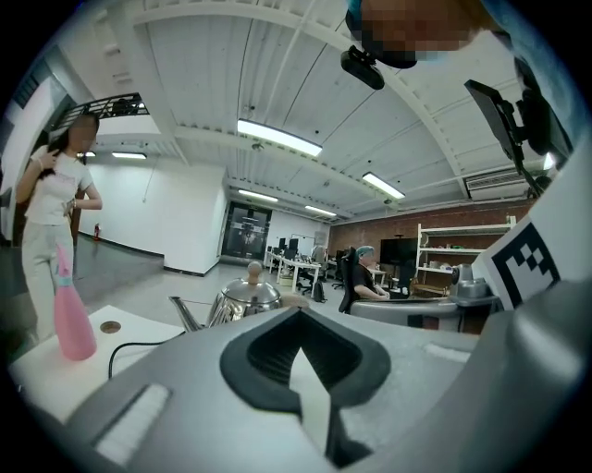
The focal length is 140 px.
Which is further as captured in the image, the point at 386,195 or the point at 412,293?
the point at 386,195

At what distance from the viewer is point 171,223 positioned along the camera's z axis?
270.1 cm

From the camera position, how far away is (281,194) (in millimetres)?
4575

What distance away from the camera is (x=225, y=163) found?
314.2cm

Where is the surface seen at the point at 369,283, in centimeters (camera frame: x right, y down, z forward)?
(82.4, 51.8, 148.0)

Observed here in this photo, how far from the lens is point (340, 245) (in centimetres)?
562.6

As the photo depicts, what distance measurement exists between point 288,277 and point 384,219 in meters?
3.614

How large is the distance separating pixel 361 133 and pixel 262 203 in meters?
3.686

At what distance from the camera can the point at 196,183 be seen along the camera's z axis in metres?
2.932

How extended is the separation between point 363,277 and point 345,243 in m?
4.175

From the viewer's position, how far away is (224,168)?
320.6cm

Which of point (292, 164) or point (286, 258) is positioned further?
point (286, 258)

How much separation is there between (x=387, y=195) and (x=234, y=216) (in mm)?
4817

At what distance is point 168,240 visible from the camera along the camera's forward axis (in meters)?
2.673

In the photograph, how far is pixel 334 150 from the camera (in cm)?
227.6

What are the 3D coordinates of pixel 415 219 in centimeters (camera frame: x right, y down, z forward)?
(332.4, -54.1, 327.2)

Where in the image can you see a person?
(51, 223)

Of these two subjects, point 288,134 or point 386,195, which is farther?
point 386,195
